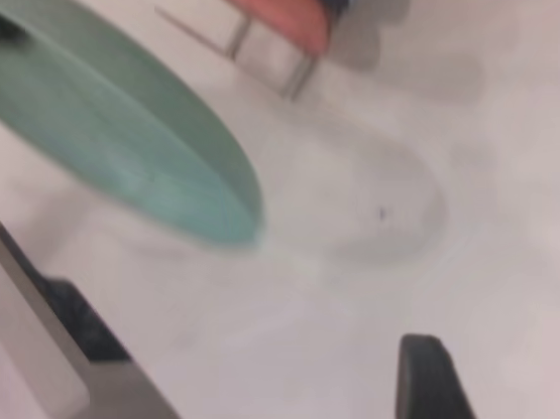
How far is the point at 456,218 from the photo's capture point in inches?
16.04

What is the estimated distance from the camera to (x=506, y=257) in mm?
385

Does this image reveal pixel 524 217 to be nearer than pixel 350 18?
Yes

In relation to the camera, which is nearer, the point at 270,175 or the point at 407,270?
the point at 407,270

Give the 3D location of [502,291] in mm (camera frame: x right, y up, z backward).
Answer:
(138, -51, -383)

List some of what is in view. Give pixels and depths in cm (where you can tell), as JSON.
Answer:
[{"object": "rack", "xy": [263, 49], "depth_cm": 53.4}, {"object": "green plate", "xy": [112, 120]}, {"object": "table", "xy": [485, 130], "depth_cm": 40.7}]

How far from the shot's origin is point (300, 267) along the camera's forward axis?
0.470 meters

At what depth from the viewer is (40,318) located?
1.340 meters

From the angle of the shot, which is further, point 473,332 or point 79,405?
point 79,405

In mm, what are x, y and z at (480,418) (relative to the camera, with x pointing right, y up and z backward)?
(123, -129, -378)

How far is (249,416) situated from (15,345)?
3.336 feet

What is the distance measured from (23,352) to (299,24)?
1115 mm

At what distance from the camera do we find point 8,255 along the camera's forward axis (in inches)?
59.08

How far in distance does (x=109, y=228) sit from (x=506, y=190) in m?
0.378

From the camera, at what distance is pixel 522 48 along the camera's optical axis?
1.327ft

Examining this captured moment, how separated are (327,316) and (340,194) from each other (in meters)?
0.092

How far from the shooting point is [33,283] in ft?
4.729

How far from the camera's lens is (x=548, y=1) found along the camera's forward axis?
15.78 inches
